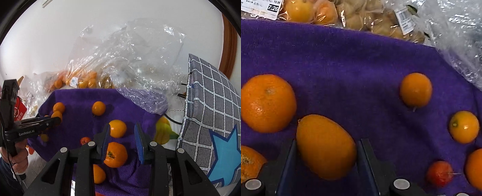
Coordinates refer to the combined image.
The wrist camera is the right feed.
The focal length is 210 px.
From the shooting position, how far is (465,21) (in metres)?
0.248

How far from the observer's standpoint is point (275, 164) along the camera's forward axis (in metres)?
0.087

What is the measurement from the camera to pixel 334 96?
177 millimetres

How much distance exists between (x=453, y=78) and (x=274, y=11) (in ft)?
0.704

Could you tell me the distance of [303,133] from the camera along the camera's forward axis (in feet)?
0.376

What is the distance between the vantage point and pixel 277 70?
0.164m

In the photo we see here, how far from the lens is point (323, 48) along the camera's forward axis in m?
0.179

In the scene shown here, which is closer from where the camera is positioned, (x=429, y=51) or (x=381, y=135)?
(x=381, y=135)

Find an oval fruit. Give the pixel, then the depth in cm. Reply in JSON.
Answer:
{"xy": [323, 158], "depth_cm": 10.8}

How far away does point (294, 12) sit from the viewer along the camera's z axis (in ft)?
0.628

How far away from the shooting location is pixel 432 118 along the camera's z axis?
0.211 metres

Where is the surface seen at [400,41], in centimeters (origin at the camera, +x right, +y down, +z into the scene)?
(4.2, -5.7, 20.8)

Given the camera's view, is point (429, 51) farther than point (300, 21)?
Yes

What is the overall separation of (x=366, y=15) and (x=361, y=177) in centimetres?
18.5

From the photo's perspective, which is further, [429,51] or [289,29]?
[429,51]

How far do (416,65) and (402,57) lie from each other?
0.070ft

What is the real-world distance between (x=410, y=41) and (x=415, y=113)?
2.94 inches

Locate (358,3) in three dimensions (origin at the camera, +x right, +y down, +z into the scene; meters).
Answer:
(-0.001, -0.111, 0.231)
